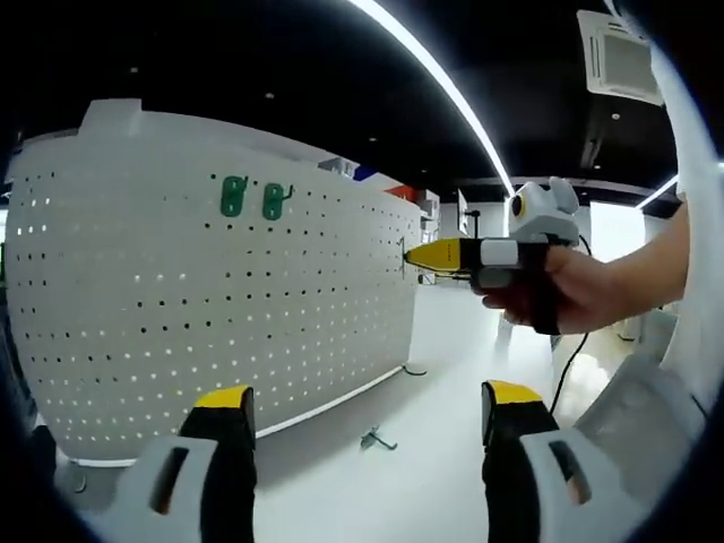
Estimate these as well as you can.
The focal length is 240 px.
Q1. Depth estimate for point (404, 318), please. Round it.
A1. 51 cm

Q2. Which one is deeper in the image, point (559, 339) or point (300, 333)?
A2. point (559, 339)

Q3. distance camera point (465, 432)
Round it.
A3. 29 cm

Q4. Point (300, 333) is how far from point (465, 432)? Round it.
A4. 30 cm

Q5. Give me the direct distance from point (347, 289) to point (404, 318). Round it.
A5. 19 cm

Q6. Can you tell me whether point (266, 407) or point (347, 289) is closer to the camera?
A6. point (266, 407)

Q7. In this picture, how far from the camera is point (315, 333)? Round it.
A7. 33 cm

